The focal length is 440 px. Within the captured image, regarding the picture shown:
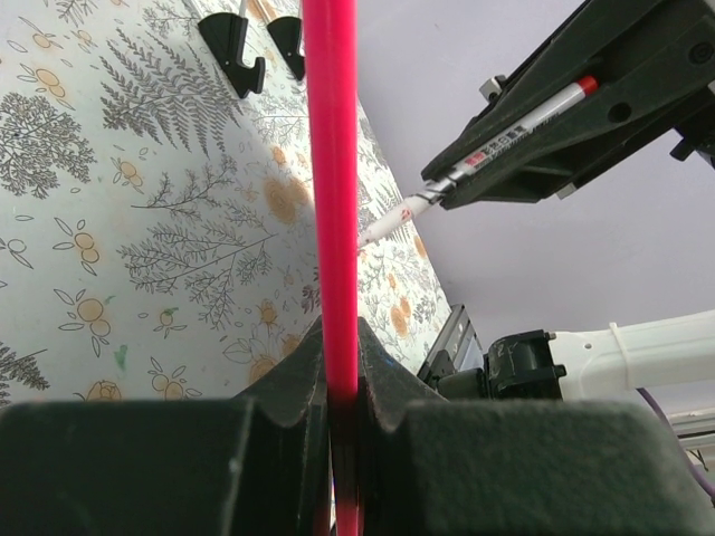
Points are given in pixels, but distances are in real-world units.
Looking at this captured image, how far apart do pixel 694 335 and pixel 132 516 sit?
1.680 ft

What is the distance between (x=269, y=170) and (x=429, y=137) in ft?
1.401

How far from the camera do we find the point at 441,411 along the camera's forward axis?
37 mm

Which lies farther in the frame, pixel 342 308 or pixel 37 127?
pixel 37 127

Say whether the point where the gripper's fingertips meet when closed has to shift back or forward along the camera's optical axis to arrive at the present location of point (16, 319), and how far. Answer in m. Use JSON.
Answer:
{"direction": "forward", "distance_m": 0.033}

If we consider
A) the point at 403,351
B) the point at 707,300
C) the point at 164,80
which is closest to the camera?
the point at 164,80

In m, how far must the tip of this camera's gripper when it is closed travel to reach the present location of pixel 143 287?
0.146

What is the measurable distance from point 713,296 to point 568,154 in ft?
2.119

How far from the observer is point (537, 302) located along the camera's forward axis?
754 millimetres

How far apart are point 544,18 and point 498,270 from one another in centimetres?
39.4

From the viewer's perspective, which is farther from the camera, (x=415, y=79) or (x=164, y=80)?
(x=415, y=79)

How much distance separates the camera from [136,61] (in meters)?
0.300

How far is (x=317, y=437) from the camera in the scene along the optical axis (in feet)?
0.260

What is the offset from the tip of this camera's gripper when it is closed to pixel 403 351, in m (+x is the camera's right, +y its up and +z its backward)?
(0.066, -0.074, -0.363)

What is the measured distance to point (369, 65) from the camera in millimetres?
750

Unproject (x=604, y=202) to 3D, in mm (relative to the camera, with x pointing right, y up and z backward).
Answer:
(399, 108, -676)

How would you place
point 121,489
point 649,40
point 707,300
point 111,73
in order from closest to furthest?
1. point 121,489
2. point 649,40
3. point 111,73
4. point 707,300

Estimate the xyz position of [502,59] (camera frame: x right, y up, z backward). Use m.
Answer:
(0.240, 0.332, -0.678)

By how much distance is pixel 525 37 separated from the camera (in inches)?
25.95

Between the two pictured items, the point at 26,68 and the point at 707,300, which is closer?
the point at 26,68

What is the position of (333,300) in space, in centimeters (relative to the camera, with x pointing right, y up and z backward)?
(-0.3, -0.5, -7.6)

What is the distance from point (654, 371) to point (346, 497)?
43.1 cm

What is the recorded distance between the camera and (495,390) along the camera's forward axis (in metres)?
0.467

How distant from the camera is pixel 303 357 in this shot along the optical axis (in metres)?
0.104

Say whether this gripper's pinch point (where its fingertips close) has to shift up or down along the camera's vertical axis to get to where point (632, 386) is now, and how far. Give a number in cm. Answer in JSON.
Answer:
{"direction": "down", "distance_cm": 9.6}

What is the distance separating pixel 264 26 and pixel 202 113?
224 millimetres

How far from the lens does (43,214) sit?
207 mm
